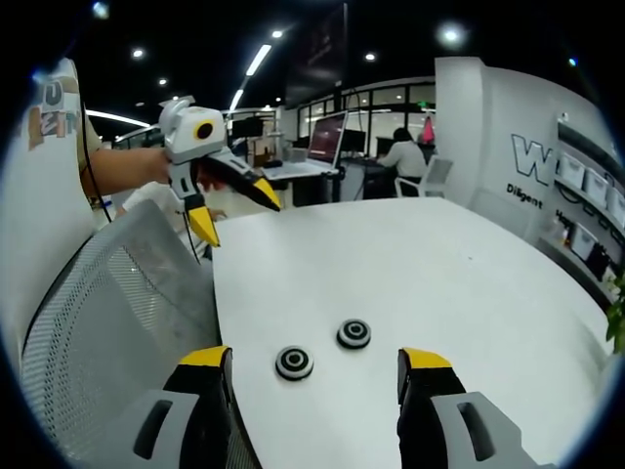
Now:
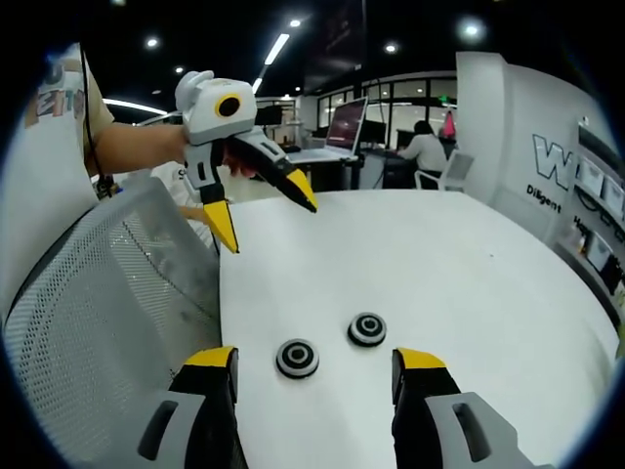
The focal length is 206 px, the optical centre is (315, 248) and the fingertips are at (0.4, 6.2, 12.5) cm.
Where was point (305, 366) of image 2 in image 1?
[301, 369]
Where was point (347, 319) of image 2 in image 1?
[335, 325]
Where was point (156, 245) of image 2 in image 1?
[155, 266]
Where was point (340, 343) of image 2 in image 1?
[330, 347]
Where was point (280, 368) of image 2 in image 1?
[279, 372]
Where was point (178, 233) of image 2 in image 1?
[173, 253]
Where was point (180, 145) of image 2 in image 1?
[163, 164]
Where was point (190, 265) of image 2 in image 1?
[187, 282]
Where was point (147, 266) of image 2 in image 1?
[148, 287]
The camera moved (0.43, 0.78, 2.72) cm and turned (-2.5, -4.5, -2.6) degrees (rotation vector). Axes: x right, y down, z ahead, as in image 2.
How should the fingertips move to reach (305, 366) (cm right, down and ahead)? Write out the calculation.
Same point in image 1: (301, 369)
Lens distortion: too large to triangulate
Depth ≈ 17.4 cm
Right of the camera ≈ -0.9 cm
Down from the camera ≈ 11.2 cm
Offset = (right, down, depth) - fingertips = (-0.9, 11.2, 17.4) - (0.4, 6.2, 12.5) = (-1.3, 5.0, 4.9) cm
Between the fingers? no
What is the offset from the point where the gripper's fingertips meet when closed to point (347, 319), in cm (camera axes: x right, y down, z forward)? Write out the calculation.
Same point in image 1: (335, 325)
Lens distortion: small
Without the rotation = (335, 325) rotated by (2.5, 4.5, 2.6) degrees = (348, 317)
Shift in y = 317 - 319 = -2 px, too small to triangulate
Depth ≈ 24.7 cm
Right of the camera ≈ 4.0 cm
Down from the camera ≈ 8.8 cm
Offset = (right, down, depth) - fingertips = (4.0, 8.8, 24.7) - (0.4, 6.2, 12.5) = (3.6, 2.6, 12.2) cm
Between the fingers? no
